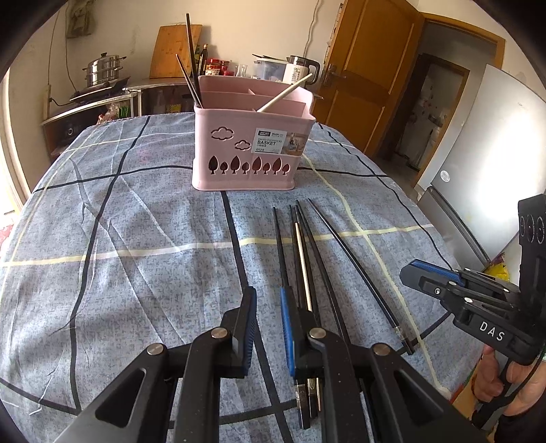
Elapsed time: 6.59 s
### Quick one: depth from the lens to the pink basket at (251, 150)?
24.0 centimeters

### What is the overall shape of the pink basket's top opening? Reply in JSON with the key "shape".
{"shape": "rectangular"}

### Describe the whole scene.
A table covered with a checked grey-blue cloth stands in a kitchen, holding a pink plastic basket and several chopsticks, some in the basket and some on the cloth. Black gripper jaws reach in from the bottom, and a hand holds another black gripper device at the right. Behind are a metal pot, a kettle, a cutting board and an open wooden door.

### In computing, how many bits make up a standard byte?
A standard byte is made up of eight bits.

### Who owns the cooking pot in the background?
The photo can't show who owns the pot, so I can't tell.

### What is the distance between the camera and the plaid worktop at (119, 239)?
17.9 centimeters

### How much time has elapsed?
The elapsed time is 6.59 s.

